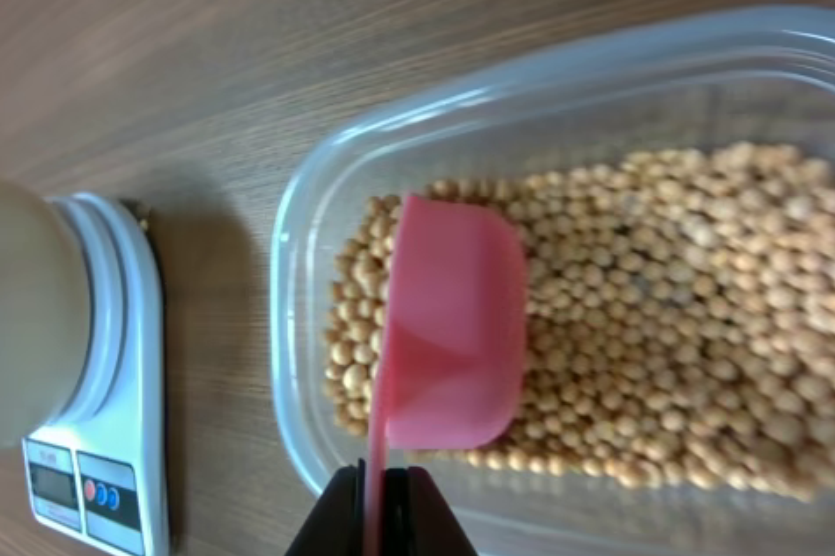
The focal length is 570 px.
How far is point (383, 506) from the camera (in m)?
0.08
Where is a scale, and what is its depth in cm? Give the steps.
Position in the image: (95, 451)
Endpoints: (88, 193), (97, 547)
Size in the image = √((97 - 88)² + (547 - 193)²) = 354 px
Real size ≈ 21.7 cm
Depth = focal length · real size / size in the image = 570 · 21.7 / 354 = 34.9 cm
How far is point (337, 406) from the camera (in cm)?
16.8
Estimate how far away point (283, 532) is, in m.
0.27
